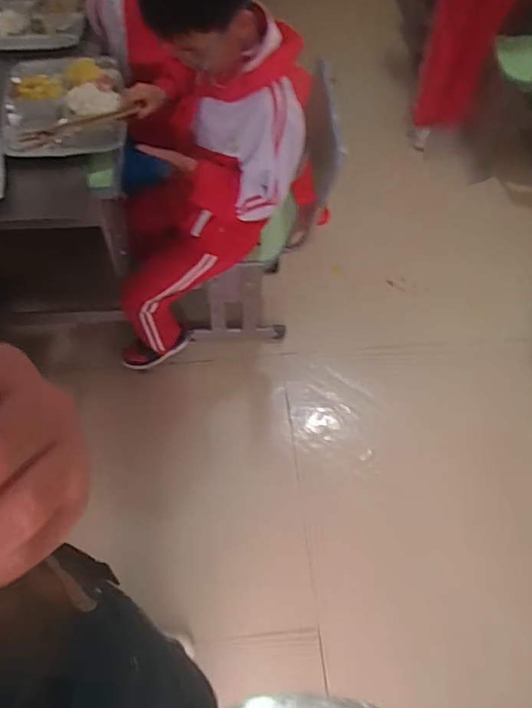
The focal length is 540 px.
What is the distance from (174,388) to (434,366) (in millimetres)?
844

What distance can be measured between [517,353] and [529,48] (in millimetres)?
1062

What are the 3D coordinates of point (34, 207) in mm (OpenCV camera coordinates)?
(-444, -281, 1030)

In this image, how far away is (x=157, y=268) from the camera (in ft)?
4.619

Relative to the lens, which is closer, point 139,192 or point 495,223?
point 139,192

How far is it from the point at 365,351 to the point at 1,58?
1291 millimetres

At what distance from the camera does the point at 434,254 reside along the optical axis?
2.378 m

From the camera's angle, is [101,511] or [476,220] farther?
[476,220]

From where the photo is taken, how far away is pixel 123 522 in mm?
1703

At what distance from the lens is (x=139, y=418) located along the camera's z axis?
177.8 cm

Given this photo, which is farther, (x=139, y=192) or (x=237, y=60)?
(x=139, y=192)

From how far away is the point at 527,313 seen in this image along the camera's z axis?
1967 millimetres

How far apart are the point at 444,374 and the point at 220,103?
42.35 inches

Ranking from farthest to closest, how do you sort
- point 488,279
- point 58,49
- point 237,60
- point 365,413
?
point 488,279
point 365,413
point 58,49
point 237,60

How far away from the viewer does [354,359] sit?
1.781 meters

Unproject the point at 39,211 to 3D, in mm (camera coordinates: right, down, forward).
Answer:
(-436, -275, 1035)

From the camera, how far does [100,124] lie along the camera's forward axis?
3.845 feet

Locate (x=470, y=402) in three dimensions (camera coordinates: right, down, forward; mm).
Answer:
(627, 150, 1679)

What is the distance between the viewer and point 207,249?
135.0 cm

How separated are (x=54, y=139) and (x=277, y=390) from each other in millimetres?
968

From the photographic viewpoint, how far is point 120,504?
5.655ft

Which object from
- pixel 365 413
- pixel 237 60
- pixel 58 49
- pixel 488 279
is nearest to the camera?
pixel 237 60

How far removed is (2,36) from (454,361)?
1.558 meters
